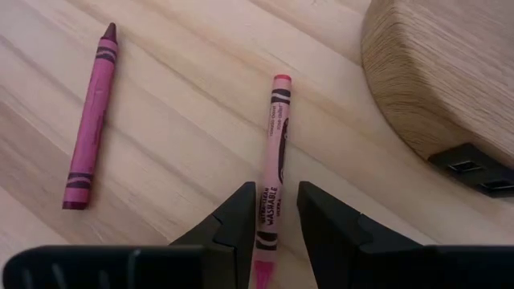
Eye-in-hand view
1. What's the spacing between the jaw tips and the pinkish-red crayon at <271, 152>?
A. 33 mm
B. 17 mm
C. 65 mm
B. 17 mm
